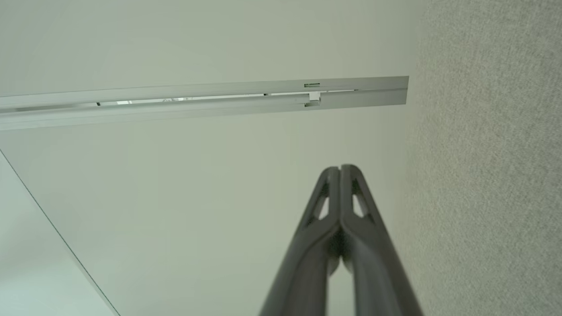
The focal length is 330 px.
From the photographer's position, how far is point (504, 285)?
8.23 inches

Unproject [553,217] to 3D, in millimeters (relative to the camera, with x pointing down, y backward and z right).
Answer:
(33, -160, 148)

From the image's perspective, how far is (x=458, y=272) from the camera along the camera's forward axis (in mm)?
278

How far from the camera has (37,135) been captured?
2.507ft

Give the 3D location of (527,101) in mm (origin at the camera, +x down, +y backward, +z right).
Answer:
(-33, -174, 144)

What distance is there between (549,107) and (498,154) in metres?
0.054

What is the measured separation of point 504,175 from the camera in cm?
20.1

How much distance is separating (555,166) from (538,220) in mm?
36

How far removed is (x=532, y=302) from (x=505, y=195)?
6.7cm

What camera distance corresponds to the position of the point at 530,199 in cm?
17.8

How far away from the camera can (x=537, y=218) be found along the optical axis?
173 mm

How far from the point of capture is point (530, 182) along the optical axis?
0.177 meters

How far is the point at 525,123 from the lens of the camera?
0.584 feet

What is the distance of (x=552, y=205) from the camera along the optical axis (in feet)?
0.528

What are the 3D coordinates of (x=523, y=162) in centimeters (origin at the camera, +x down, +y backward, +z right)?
(0.3, -18.2, 14.7)
